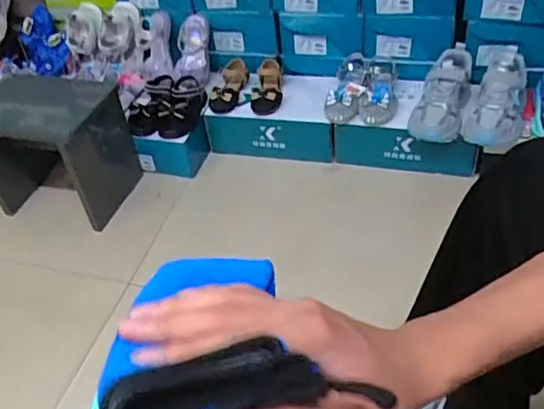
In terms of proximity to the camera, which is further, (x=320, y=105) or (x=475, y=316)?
(x=320, y=105)

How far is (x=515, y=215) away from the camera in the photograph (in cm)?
118.0

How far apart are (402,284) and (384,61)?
0.574m

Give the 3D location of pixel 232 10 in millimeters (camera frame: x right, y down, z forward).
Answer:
(-104, -510, 1481)

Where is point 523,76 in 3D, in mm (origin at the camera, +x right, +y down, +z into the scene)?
(526, -267, 1184)

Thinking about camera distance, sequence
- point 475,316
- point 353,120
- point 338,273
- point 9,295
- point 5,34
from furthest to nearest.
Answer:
1. point 5,34
2. point 338,273
3. point 353,120
4. point 9,295
5. point 475,316

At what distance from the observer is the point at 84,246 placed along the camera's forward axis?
142.8 cm

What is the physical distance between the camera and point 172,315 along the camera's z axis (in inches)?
12.15

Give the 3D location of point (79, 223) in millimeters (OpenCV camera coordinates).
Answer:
(-483, 47, 1416)

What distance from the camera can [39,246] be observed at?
1416mm

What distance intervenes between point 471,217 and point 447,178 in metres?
0.173

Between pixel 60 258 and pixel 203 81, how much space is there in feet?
1.947

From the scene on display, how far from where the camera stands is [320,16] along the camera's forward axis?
138.2 cm

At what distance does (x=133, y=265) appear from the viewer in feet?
4.856

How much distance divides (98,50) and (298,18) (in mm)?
550

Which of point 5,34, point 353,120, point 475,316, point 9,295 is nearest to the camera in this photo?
point 475,316

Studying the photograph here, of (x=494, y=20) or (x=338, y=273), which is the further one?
(x=338, y=273)

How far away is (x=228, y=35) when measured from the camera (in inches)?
60.70

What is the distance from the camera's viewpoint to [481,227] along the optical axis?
1226 mm

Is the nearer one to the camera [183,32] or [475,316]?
[475,316]

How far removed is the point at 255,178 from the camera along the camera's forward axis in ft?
4.787

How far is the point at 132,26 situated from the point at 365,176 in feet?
2.420

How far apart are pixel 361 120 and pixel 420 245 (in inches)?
14.47
